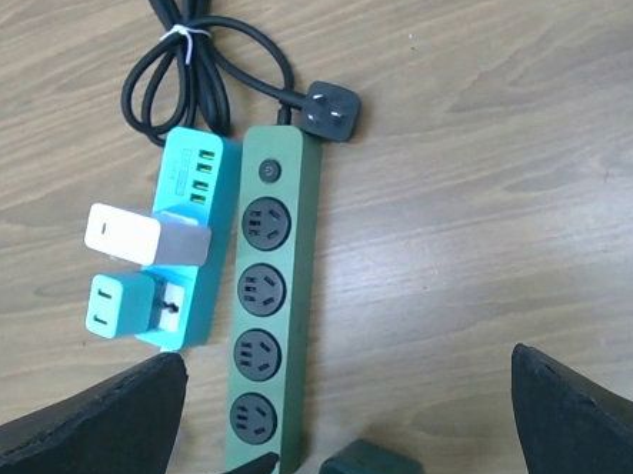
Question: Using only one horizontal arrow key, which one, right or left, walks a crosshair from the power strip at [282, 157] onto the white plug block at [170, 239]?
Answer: Left

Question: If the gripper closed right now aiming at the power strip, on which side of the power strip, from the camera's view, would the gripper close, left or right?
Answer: Right

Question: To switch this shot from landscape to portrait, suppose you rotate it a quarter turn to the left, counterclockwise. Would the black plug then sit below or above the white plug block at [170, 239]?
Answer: Above

